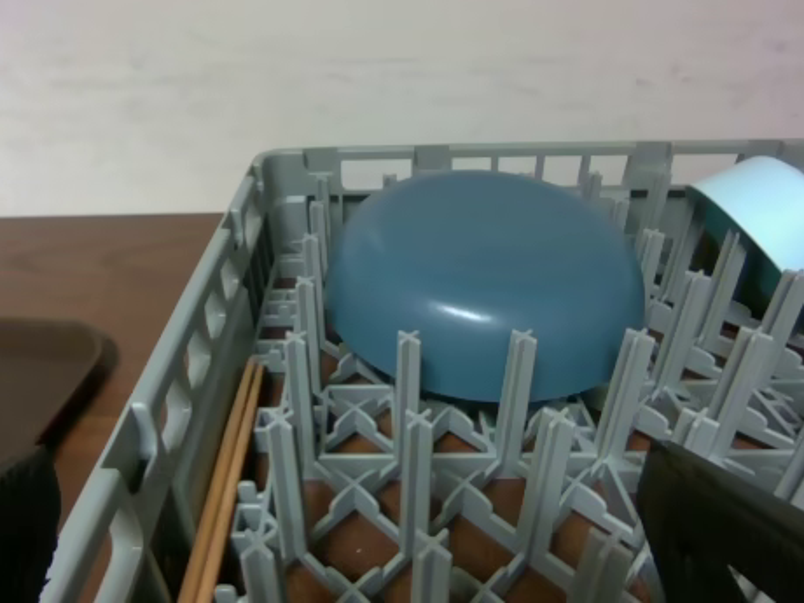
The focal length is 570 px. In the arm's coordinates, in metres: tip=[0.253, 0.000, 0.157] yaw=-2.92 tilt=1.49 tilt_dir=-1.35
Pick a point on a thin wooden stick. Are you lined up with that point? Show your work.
Thin wooden stick: at (203, 539)
Spot straight below the gripper: below the image
Error right in the image: about -0.072 m
Error up in the image: about 0.096 m
Image right, in the arm's axes = (cos(yaw), sin(yaw)) = (cos(-2.92), sin(-2.92)) = (-0.976, -0.220)
Image up, in the arm's axes = (-sin(yaw), cos(yaw)) = (0.220, -0.976)
Move = error right * image right + error up * image up = -0.072 * (-0.976, -0.220) + 0.096 * (0.220, -0.976) = (0.091, -0.078) m
New position = tip + move = (0.253, 0.000) + (0.091, -0.078) = (0.344, -0.078) m
Length of the move = sqrt(0.091^2 + (-0.078)^2) = 0.120 m
Lined up (within 0.02 m)? 0.120 >= 0.02, so no
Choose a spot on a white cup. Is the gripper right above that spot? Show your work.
White cup: at (785, 212)
Spot straight below the gripper: below the image
Error right in the image: about 0.251 m
Error up in the image: about 0.243 m
Image right, in the arm's axes = (cos(yaw), sin(yaw)) = (cos(-2.92), sin(-2.92)) = (-0.976, -0.220)
Image up, in the arm's axes = (-sin(yaw), cos(yaw)) = (0.220, -0.976)
Move = error right * image right + error up * image up = 0.251 * (-0.976, -0.220) + 0.243 * (0.220, -0.976) = (-0.192, -0.292) m
New position = tip + move = (0.253, 0.000) + (-0.192, -0.292) = (0.061, -0.292) m
Length of the move = sqrt((-0.192)^2 + (-0.292)^2) = 0.349 m
Lined up (within 0.02 m)? 0.349 >= 0.02, so no
